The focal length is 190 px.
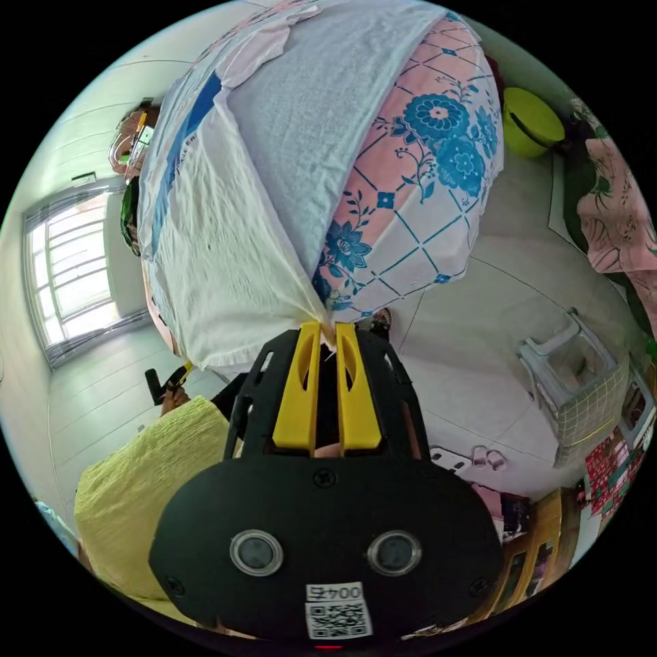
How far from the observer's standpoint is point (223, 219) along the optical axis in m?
0.245

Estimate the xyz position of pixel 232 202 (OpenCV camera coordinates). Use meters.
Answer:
(-0.139, -0.193, 0.223)

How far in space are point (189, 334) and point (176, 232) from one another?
289mm

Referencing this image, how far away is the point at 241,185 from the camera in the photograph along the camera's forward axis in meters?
0.204

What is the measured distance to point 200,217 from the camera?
276 mm

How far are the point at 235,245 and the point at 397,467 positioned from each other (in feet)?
1.022

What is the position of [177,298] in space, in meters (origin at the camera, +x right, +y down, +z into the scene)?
(-0.448, -0.104, 0.466)

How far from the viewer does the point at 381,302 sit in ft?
0.667

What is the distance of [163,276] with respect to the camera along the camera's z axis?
0.490 meters

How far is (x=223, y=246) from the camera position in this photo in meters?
0.267

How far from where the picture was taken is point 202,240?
295 mm

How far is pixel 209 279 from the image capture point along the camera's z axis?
12.70 inches

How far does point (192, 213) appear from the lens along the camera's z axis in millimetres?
287

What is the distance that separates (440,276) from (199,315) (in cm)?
47.6

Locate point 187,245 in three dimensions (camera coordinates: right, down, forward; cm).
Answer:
(-31.1, -19.7, 33.5)
